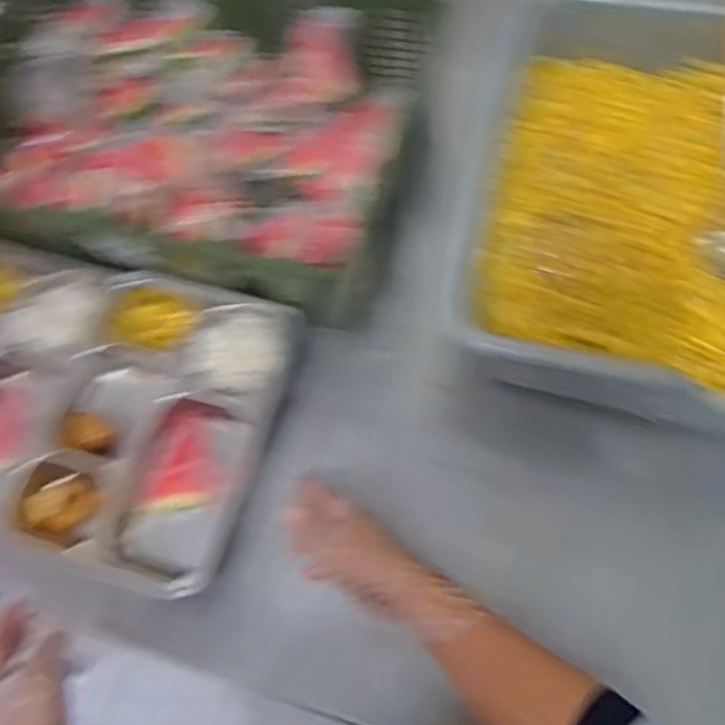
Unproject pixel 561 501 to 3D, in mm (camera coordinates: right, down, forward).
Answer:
(203, 135, 692)

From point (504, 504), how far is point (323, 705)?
24.3 centimetres

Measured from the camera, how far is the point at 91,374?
742 millimetres

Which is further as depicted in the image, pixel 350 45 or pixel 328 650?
pixel 350 45

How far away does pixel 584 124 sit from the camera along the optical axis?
67.6 cm

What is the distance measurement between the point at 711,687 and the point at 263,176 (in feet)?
2.243

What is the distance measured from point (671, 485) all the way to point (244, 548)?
0.411m

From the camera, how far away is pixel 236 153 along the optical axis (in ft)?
2.646

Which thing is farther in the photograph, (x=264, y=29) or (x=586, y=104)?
(x=264, y=29)

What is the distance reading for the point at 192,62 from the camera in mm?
824

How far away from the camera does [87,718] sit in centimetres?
140.7

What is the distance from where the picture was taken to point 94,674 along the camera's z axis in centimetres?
142.4

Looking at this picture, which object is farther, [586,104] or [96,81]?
[96,81]

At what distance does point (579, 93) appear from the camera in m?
0.694

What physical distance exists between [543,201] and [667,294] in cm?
15.9

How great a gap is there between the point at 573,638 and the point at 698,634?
0.366 feet

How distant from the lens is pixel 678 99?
0.695 metres

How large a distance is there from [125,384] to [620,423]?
0.522 metres

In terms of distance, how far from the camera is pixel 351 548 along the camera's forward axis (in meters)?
0.547

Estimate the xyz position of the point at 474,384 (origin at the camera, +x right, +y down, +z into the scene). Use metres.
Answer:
(0.121, 0.019, 0.718)

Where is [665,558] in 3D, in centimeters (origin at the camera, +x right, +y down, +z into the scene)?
(28.4, 17.7, 64.0)
